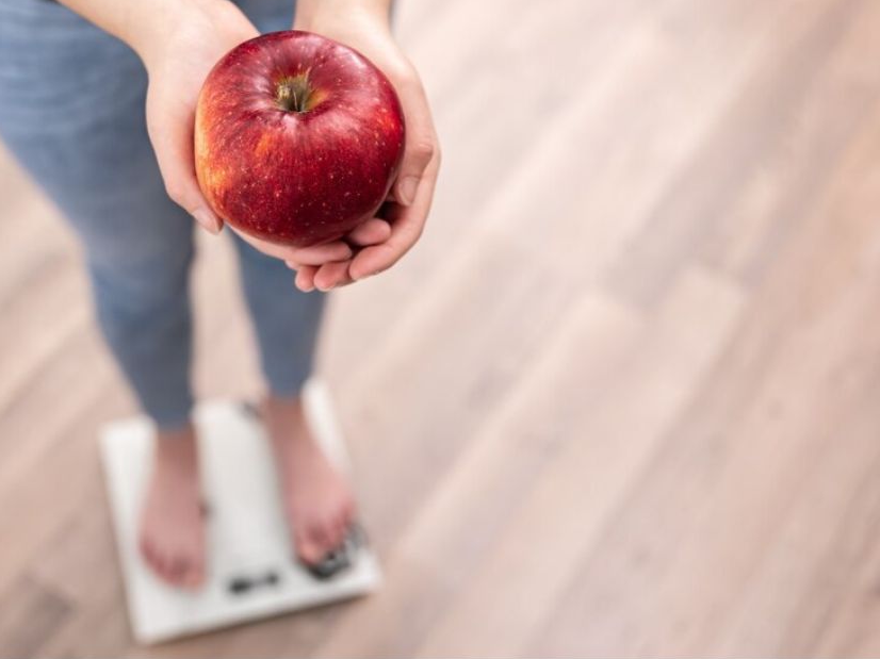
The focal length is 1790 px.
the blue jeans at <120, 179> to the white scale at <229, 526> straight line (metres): 0.66
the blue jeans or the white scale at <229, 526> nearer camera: blue jeans
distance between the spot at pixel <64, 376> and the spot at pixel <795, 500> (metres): 0.86
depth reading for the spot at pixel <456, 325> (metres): 2.19
